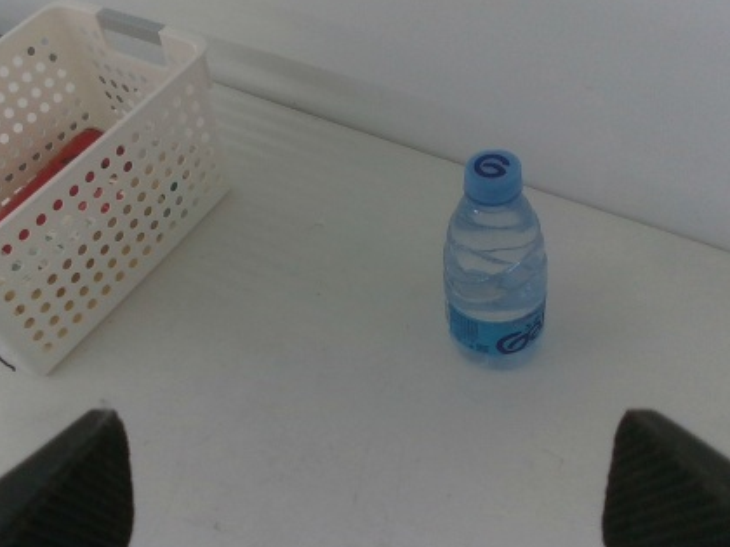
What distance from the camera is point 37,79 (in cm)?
66.7

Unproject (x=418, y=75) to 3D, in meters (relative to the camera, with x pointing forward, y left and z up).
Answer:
(0.639, -0.043, 0.161)

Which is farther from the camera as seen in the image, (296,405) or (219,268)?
(219,268)

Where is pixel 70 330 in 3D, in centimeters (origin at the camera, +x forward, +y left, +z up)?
(57.6, 22.0, -4.3)

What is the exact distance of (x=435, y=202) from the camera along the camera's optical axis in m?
0.66

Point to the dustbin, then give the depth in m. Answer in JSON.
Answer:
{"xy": [120, 193], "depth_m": 0.561}

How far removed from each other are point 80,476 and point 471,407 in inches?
17.71

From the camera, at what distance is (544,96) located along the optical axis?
1.919ft

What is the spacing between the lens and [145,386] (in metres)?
0.56

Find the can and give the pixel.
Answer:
(82, 144)

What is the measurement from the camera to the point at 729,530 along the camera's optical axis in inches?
3.49

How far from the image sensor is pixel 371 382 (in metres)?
0.55

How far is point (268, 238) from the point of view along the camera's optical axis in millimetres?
650

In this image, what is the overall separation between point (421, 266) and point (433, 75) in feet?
0.50

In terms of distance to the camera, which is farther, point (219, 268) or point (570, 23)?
point (219, 268)

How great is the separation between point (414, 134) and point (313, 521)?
1.153ft

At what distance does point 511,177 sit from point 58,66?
450mm

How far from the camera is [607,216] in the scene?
0.63 metres
